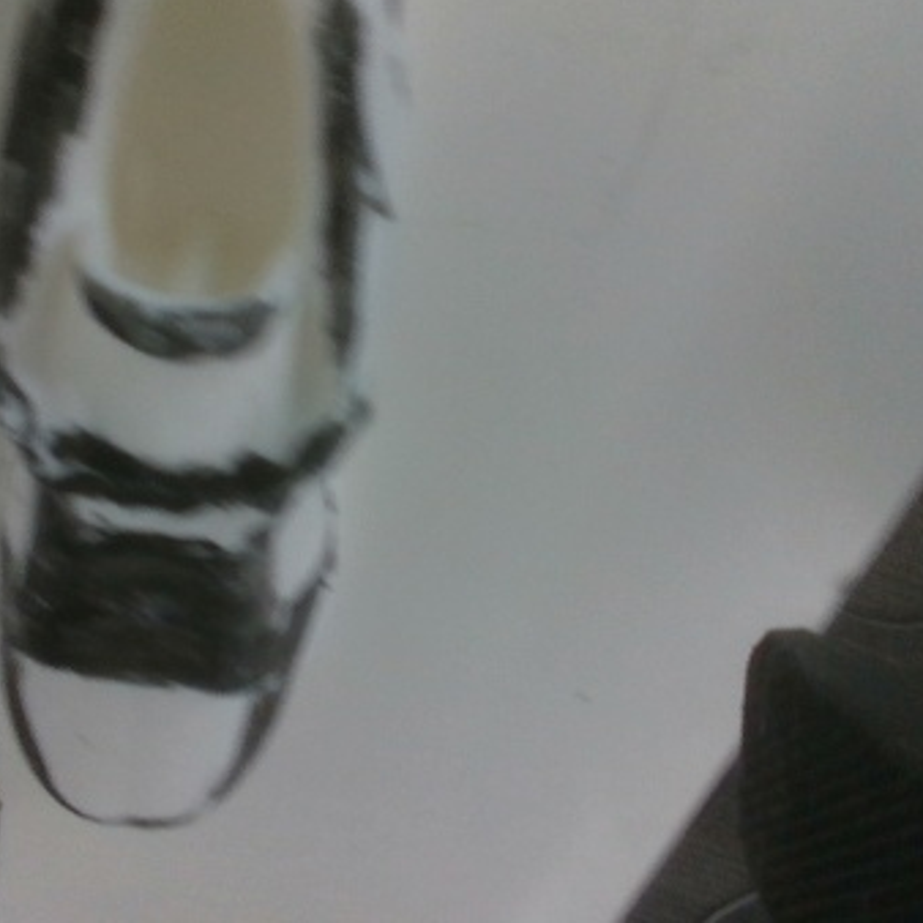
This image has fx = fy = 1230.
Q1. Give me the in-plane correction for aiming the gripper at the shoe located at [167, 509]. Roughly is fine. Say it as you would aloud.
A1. twenty-five millimetres left, six millimetres up

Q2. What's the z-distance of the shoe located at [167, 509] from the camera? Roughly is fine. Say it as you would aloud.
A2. one hundred fifty-seven millimetres

